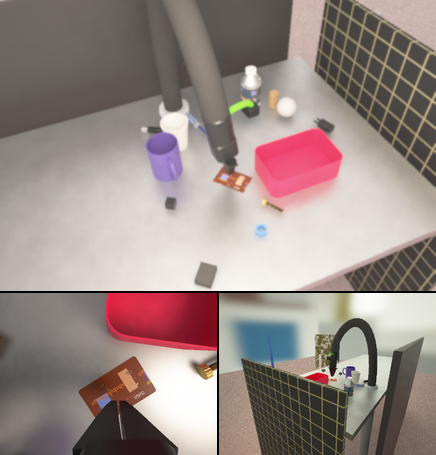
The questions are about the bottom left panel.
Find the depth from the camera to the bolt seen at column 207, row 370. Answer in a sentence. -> From the viewpoint of this photo, the bolt seen at column 207, row 370 is 0.165 metres away.
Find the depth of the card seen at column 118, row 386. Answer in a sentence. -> From the viewpoint of this photo, the card seen at column 118, row 386 is 0.188 metres away.
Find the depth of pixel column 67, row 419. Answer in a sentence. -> From the viewpoint of this photo, pixel column 67, row 419 is 0.198 metres away.
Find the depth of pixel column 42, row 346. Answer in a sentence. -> From the viewpoint of this photo, pixel column 42, row 346 is 0.180 metres away.
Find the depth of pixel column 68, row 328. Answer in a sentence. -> From the viewpoint of this photo, pixel column 68, row 328 is 0.175 metres away.
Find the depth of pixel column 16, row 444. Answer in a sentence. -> From the viewpoint of this photo, pixel column 16, row 444 is 0.205 metres away.
